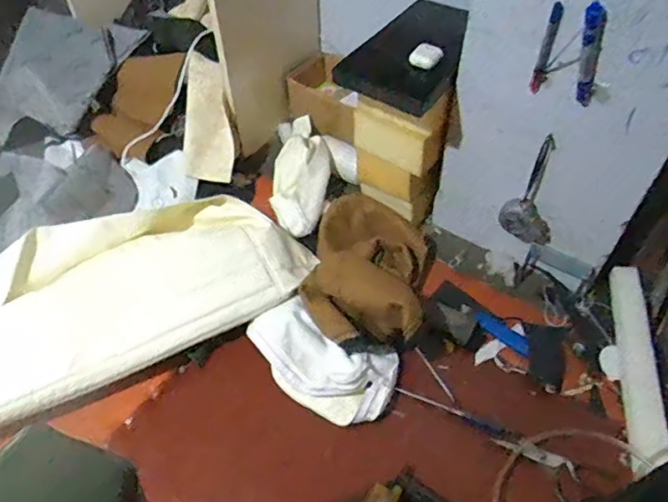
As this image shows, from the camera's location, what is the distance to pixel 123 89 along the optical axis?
1.246 meters

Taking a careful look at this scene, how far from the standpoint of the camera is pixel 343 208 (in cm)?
106.8

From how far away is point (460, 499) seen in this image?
79.1cm

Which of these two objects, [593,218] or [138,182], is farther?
[138,182]

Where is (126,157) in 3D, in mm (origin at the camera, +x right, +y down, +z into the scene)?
(-452, -203, 1203)

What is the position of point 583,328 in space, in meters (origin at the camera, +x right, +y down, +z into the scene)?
(0.441, 0.136, 0.977)

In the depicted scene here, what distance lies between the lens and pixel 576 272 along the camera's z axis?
1031mm

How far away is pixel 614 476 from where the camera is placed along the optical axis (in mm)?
825

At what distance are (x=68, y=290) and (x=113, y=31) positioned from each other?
2.195 ft

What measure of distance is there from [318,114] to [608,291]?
0.680 meters

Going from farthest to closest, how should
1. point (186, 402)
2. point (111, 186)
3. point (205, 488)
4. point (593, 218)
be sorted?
point (111, 186) → point (593, 218) → point (186, 402) → point (205, 488)

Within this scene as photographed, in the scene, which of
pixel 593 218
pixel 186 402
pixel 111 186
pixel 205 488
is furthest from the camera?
pixel 111 186

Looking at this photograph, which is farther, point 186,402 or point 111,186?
point 111,186

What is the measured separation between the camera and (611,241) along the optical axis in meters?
0.995

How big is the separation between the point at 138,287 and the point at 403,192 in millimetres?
507

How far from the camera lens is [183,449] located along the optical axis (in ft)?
2.738

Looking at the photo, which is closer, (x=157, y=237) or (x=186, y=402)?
(x=186, y=402)

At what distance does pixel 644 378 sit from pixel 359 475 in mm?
502

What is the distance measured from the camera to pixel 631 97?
2.669 feet

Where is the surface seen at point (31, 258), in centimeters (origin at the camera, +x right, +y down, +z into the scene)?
(-52.9, 1.4, 96.7)

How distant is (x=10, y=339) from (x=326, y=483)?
541mm

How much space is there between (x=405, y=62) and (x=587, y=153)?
34.0cm

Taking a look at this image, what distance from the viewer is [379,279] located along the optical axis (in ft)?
2.981
